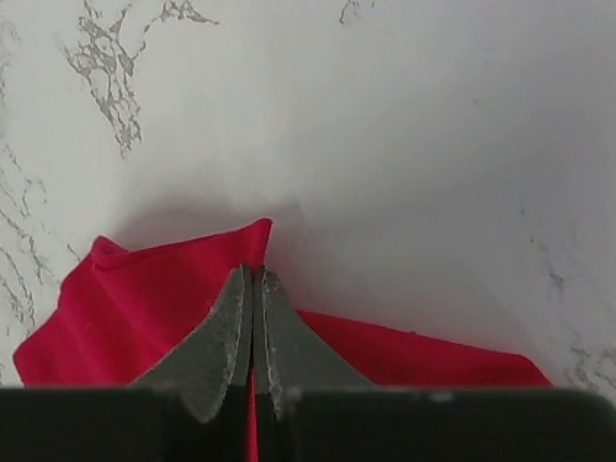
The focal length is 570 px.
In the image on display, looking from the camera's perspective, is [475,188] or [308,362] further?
[475,188]

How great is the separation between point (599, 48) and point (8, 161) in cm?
20.7

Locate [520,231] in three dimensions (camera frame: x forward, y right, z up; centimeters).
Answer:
(13.5, 4.9, 0.0)

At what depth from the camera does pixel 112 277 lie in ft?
0.59

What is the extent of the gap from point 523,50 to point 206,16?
0.09 m

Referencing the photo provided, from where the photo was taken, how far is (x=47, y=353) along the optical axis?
20.7 cm

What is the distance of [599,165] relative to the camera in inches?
4.95

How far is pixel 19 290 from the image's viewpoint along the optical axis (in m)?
0.23

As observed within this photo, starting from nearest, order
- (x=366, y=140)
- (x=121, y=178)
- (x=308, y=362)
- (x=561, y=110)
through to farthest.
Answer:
(x=308, y=362), (x=561, y=110), (x=366, y=140), (x=121, y=178)

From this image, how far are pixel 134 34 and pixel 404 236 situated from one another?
0.11 metres

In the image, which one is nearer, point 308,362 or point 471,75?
point 308,362

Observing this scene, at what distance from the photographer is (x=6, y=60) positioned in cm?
21.3

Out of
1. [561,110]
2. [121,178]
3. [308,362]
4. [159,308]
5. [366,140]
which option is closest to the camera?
[308,362]

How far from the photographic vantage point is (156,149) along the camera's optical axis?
0.18m

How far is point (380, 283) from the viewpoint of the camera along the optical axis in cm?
15.2

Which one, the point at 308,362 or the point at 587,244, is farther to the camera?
the point at 587,244

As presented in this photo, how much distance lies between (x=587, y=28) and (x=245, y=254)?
0.329 ft

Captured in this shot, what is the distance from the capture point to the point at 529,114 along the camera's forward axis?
0.13m

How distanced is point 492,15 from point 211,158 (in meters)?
0.09

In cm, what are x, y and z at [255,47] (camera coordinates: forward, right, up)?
(16.1, -1.5, 5.3)

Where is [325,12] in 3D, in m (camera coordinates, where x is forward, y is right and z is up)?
(0.149, 0.005, 0.058)

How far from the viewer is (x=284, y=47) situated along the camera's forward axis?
15.6cm
